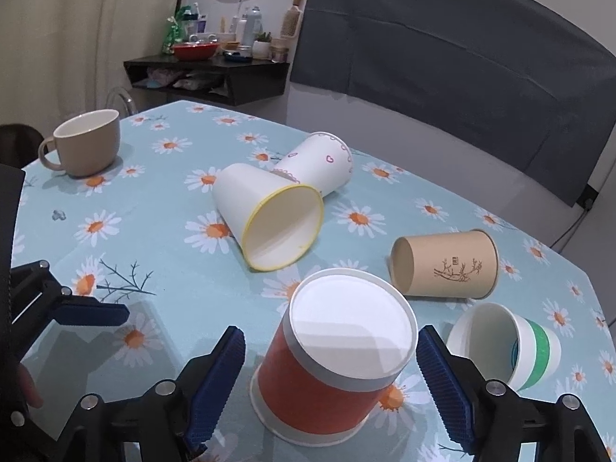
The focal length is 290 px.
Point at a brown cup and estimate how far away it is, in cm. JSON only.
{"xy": [448, 265], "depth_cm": 22.2}
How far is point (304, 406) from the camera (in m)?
0.114
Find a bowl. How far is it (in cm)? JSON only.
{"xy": [186, 51], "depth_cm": 71.7}
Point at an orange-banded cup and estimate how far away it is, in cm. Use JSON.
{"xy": [347, 334], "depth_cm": 10.5}
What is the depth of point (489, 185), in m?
0.876
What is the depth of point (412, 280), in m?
0.223
